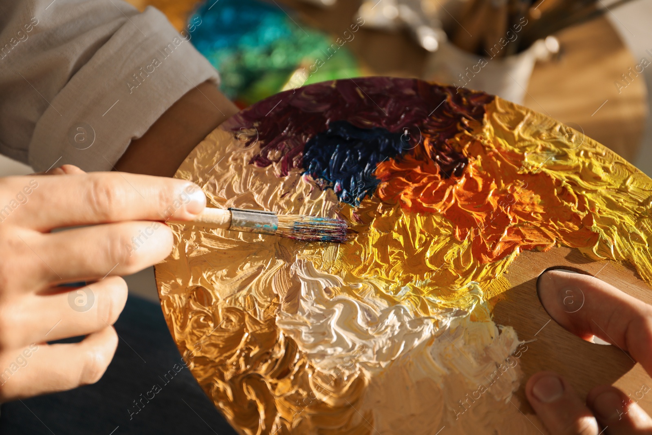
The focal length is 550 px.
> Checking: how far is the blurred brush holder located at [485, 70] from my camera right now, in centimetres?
44.5
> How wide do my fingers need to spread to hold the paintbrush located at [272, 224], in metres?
0.010
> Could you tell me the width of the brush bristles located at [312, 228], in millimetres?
11
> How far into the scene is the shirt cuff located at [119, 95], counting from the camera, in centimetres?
28.4
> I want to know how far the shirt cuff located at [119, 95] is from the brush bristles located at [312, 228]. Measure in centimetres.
12.5
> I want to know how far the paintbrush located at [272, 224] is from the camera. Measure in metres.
0.249
